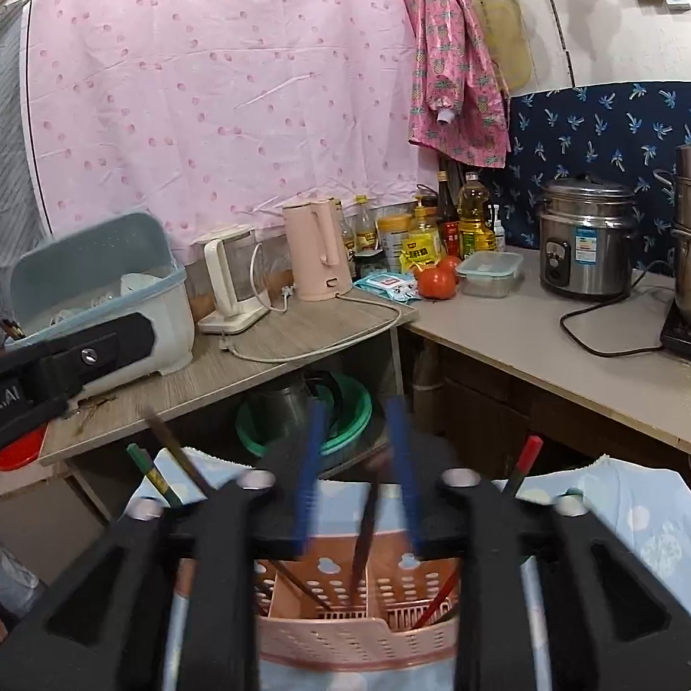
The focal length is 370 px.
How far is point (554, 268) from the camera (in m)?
0.736
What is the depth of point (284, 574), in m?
0.222
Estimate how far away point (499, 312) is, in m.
0.750
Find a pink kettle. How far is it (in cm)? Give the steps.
Location: (312, 223)
Edge pixels: (290, 255), (344, 245)
Size in the image = √((344 − 290)² + (255 − 245)²) = 55 px
Physical size ≈ 13.4 cm
Distance = focal length × physical size / size in the image = 370 × 13.4 / 55 = 90.1 cm
